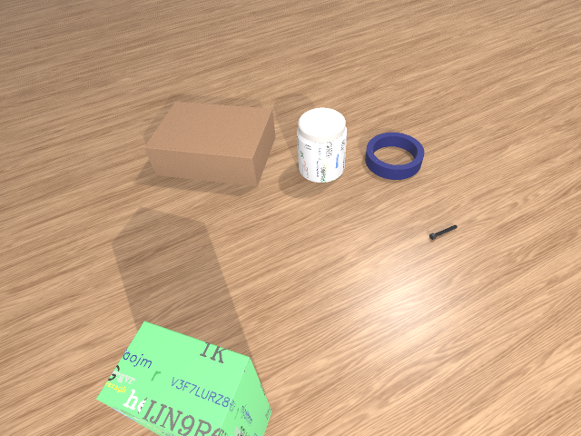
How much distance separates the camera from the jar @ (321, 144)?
0.580 m.
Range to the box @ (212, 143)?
0.629 m.
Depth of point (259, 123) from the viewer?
0.655 m.
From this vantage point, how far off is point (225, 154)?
0.608 m.
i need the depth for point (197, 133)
0.649 m.
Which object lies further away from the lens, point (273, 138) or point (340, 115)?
Point (273, 138).
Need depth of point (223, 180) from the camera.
0.655 m.
